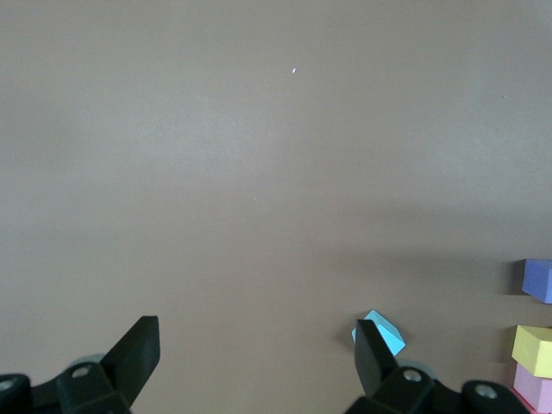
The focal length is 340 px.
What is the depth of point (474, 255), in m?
0.599
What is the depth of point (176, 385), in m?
0.681
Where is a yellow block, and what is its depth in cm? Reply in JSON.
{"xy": [531, 351], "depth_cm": 56.9}
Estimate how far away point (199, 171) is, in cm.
62.2
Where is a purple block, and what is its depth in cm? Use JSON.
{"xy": [537, 279], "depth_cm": 56.1}
